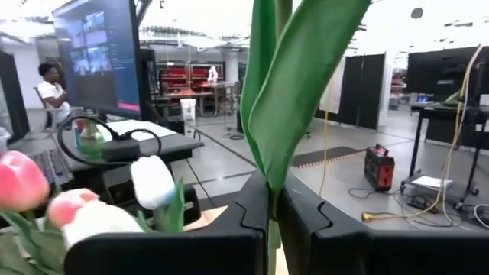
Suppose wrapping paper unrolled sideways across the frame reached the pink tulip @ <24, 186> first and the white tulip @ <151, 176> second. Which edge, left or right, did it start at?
Left.
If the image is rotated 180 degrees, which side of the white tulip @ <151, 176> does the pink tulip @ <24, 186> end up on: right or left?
Right.
